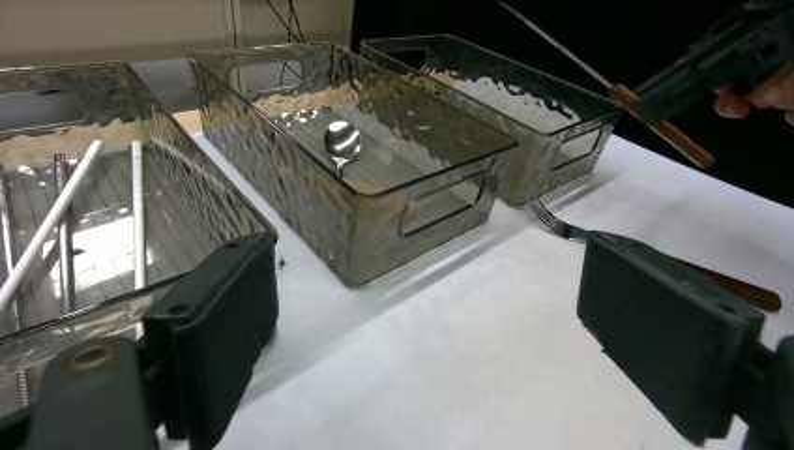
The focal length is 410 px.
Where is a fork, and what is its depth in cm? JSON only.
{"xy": [759, 295], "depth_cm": 31.1}
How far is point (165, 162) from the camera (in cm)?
32.1
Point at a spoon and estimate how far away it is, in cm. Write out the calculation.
Pixel: (343, 135)
Endpoints: (324, 136), (353, 156)
Apparent size = sqrt((353 - 324)^2 + (156 - 136)^2) = 35 px
Actual size ≈ 3.4 cm
Distance from the camera = focal length * actual size / apparent size = 410 * 3.4 / 35 = 39.8 cm
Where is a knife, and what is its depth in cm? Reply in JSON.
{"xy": [620, 94], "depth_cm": 30.9}
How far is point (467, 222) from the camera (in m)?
0.325
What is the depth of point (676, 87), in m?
0.290
